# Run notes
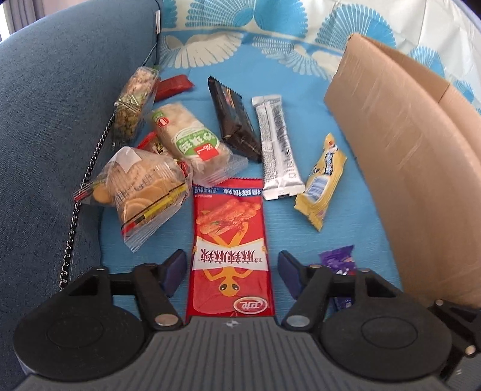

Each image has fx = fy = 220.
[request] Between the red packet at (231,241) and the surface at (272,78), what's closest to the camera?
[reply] The red packet at (231,241).
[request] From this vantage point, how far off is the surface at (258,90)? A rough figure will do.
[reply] About 30 centimeters.
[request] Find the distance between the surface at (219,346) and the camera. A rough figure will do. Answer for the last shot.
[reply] About 5 centimeters.
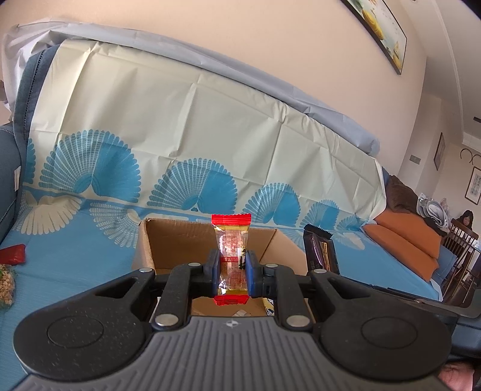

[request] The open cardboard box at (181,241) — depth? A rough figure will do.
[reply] About 36 centimeters.
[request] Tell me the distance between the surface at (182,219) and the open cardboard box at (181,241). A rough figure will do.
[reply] About 25 centimeters.
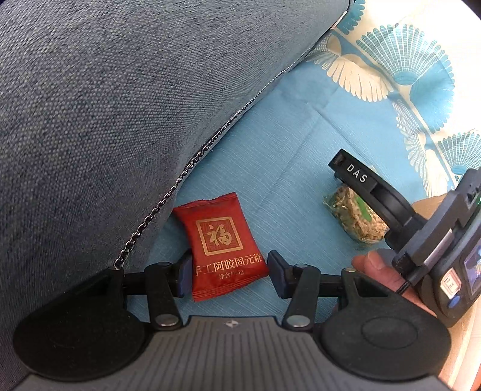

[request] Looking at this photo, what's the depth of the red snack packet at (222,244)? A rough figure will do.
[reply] About 14 centimeters.
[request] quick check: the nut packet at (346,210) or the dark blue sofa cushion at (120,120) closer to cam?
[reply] The dark blue sofa cushion.
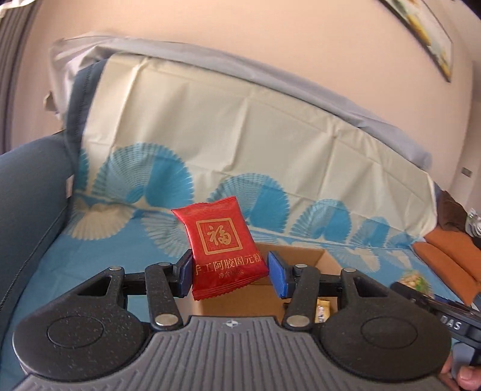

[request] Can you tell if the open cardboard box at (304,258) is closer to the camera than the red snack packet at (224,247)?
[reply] No.
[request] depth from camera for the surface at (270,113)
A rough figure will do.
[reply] About 59 centimeters.
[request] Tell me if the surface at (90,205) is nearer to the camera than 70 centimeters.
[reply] Yes.
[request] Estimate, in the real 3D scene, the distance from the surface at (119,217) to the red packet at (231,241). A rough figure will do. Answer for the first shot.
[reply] About 8 centimeters.
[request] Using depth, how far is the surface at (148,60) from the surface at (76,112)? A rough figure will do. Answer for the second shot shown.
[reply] About 22 centimeters.
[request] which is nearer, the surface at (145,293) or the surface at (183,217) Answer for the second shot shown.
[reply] The surface at (145,293).
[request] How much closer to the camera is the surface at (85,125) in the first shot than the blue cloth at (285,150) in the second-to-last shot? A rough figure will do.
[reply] 8 centimeters.
